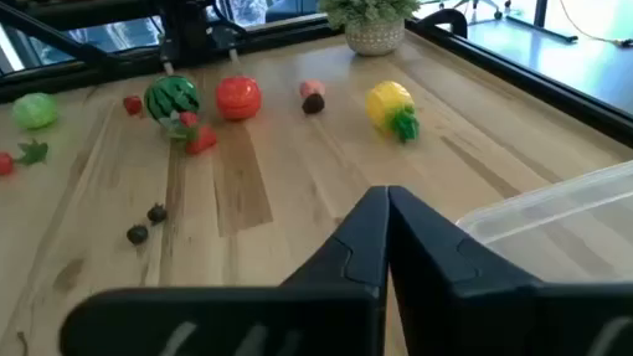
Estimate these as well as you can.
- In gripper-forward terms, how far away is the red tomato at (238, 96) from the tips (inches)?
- About 14.3 inches, forward only.
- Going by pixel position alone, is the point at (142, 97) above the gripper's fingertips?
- Yep.
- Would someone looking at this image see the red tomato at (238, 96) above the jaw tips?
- Yep.
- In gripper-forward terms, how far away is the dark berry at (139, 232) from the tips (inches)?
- About 6.9 inches, forward only.
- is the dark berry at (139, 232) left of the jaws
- yep
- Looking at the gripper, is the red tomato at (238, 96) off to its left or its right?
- Confirmed: left.
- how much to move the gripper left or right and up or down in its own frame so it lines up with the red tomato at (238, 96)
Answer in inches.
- Move the gripper 5.6 inches to the left and 2.7 inches down.
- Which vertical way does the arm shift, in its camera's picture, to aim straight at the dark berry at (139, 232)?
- It's down.
